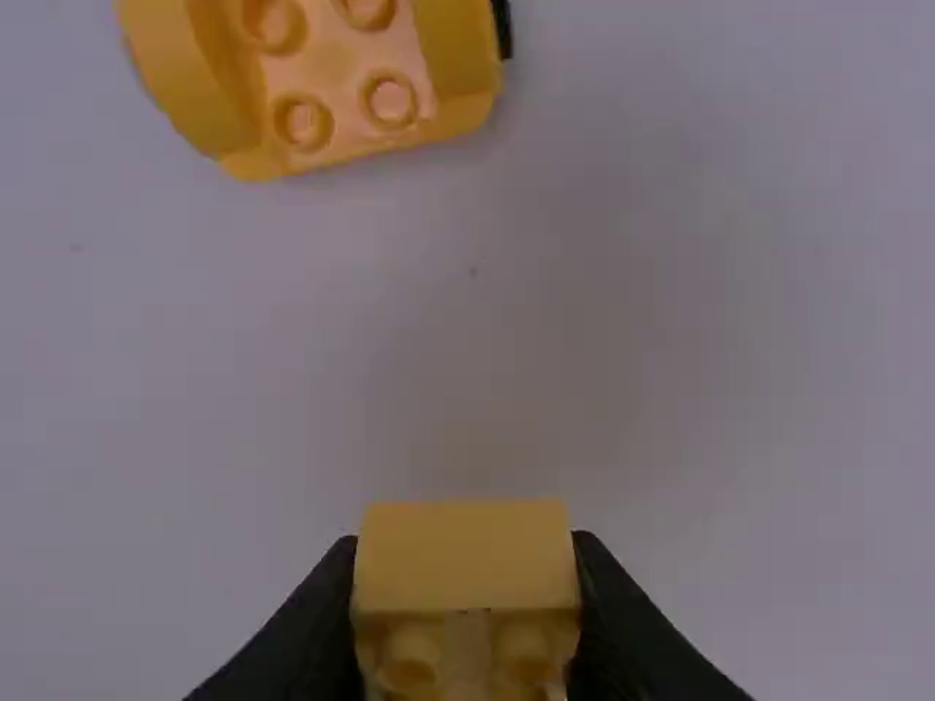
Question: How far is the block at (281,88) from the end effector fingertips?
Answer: 8.6 cm

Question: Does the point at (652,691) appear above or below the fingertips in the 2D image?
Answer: below

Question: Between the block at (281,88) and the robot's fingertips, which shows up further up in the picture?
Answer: the block at (281,88)

